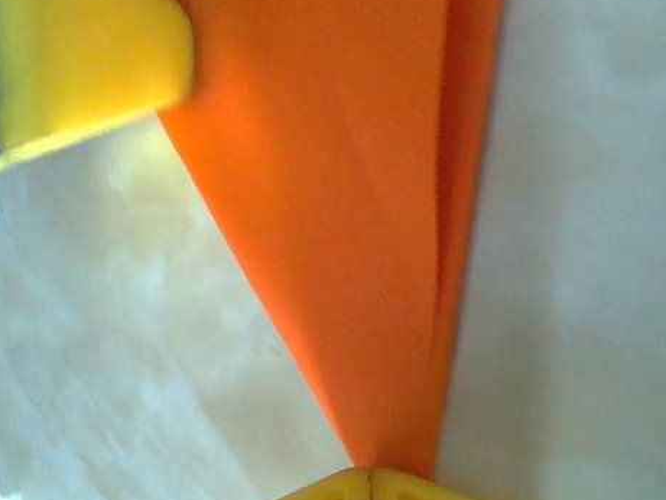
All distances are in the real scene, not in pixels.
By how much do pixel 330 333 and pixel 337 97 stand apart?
3.7cm

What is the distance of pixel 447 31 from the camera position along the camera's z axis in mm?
75

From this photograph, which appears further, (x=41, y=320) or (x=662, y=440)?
(x=41, y=320)

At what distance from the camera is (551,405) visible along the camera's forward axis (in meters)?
0.07

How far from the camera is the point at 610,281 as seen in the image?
67mm

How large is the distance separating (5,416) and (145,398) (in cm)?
8.0

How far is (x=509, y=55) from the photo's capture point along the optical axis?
2.83 inches

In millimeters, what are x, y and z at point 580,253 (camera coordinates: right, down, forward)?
(31, 0, 69)

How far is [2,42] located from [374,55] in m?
0.05

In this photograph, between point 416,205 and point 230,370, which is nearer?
point 416,205

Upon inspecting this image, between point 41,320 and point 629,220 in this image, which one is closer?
point 629,220

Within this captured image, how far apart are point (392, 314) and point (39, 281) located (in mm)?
111

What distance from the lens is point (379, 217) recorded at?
0.276 ft

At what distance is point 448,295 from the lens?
0.261ft

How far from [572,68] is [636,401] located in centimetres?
4.1

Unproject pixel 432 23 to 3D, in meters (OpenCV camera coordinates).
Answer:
(0.013, -0.030, 0.075)

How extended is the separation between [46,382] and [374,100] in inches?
5.10

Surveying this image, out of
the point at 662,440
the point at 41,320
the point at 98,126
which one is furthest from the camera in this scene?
the point at 41,320

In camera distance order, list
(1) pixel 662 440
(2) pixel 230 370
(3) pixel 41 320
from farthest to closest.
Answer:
1. (3) pixel 41 320
2. (2) pixel 230 370
3. (1) pixel 662 440

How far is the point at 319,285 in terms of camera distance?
0.09m

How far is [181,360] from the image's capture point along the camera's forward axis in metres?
0.12

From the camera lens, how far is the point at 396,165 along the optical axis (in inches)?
3.20

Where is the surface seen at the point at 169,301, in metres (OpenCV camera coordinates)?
(-0.034, 0.011, 0.121)
